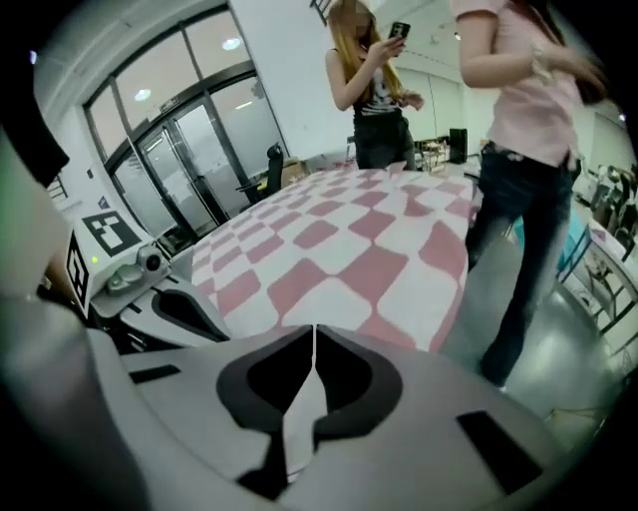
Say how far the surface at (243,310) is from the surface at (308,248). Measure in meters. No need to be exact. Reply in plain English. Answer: The actual distance between the surface at (243,310) and the surface at (308,248) is close to 0.15 m.
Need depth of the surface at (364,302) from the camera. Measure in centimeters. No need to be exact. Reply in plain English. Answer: Relative to the camera, the surface at (364,302) sits at a depth of 16 cm.
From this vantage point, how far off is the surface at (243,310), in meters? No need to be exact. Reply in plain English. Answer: The surface at (243,310) has a depth from the camera of 0.20 m.
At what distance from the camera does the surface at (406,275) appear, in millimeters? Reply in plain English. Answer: From the viewpoint of this photo, the surface at (406,275) is 168 mm away.
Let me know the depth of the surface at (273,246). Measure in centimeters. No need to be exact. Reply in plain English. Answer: The distance from the camera to the surface at (273,246) is 31 cm.
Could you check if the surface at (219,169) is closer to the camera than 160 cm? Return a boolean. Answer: False
